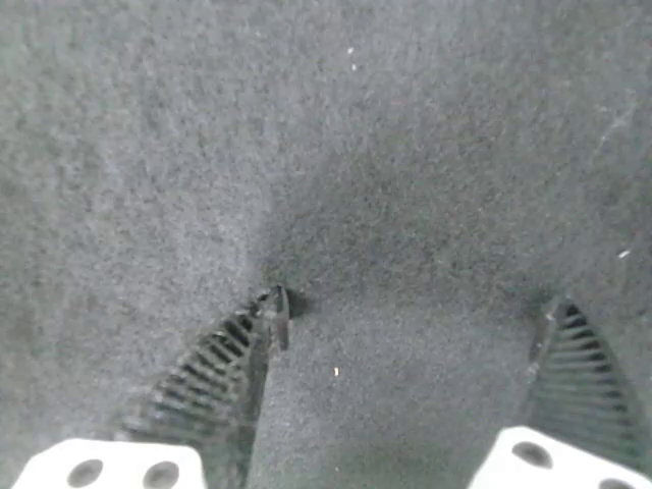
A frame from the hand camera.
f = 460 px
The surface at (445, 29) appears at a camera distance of 10 cm.
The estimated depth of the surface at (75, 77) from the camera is 10 cm.
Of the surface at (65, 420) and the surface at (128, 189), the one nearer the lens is the surface at (128, 189).
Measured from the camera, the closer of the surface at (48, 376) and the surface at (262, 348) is the surface at (262, 348).
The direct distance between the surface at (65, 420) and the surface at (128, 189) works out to 7 cm.
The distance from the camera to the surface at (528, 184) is 11 cm.
